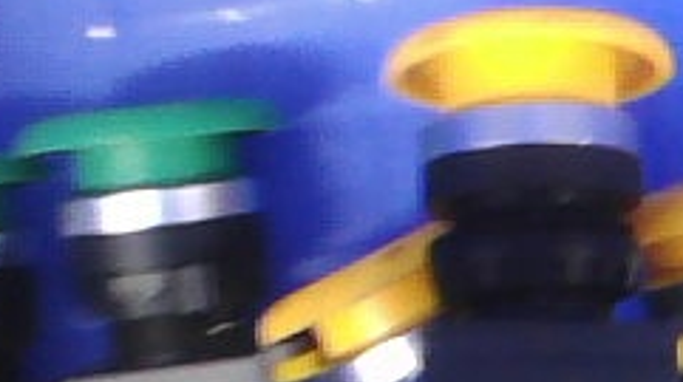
width of the yellow button near <505, 52> (cm) = 1.1
the yellow button near <505, 52> actual length (cm) = 3.7
